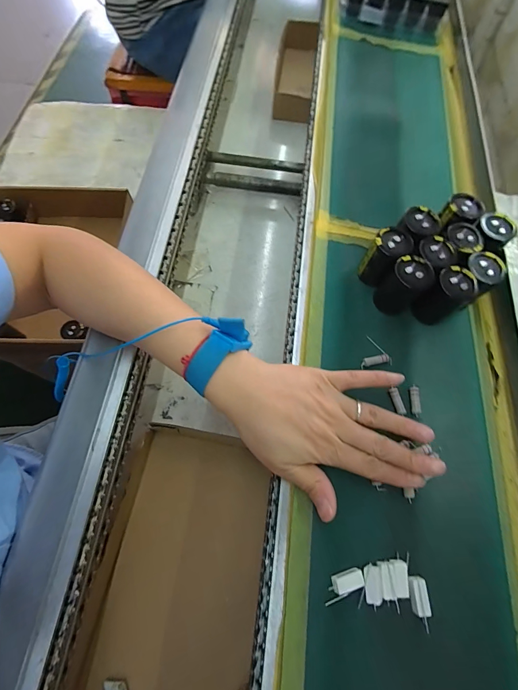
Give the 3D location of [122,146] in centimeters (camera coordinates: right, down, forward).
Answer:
(-30.5, -44.4, 73.8)

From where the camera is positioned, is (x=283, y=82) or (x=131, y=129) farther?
(x=131, y=129)

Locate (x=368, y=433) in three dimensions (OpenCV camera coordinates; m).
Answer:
(0.085, 0.068, 0.255)

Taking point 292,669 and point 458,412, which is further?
point 458,412

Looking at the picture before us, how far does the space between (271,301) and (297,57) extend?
23.14 inches

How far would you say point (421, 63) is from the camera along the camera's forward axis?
0.50 meters

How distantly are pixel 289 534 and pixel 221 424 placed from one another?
0.16 m

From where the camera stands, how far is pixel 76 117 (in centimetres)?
76.7

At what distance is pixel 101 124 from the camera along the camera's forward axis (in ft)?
2.49

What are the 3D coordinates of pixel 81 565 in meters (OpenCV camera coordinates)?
(-0.135, 0.168, 0.251)

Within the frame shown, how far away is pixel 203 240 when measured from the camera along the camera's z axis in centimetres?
49.7

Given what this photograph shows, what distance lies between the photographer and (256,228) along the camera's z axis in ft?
1.67

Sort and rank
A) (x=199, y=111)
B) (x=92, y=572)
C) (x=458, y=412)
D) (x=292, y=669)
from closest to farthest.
(x=292, y=669) < (x=92, y=572) < (x=458, y=412) < (x=199, y=111)

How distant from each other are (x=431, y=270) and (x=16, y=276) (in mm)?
353

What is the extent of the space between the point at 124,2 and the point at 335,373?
108.9 centimetres

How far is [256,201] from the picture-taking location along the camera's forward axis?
0.54m

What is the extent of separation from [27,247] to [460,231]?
0.38 m

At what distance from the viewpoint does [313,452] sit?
247mm

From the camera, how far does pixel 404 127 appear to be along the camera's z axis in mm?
446

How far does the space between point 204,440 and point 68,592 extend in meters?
0.17

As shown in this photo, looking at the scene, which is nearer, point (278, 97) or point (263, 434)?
point (263, 434)

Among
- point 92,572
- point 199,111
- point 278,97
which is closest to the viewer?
point 92,572

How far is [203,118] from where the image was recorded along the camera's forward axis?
1.453 feet
